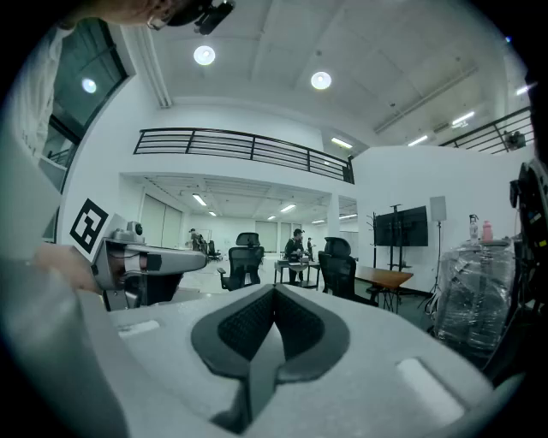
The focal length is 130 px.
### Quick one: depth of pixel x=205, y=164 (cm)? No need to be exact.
Roughly 235 cm from the viewpoint.

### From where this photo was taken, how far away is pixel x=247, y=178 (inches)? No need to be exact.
The camera is 101 in from pixel x=247, y=178.

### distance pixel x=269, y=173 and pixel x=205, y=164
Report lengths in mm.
It's about 1341 mm.

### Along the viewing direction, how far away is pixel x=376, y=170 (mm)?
It's about 2733 mm away.

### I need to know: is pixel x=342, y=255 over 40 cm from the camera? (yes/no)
yes

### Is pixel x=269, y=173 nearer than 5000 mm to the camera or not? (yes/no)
yes

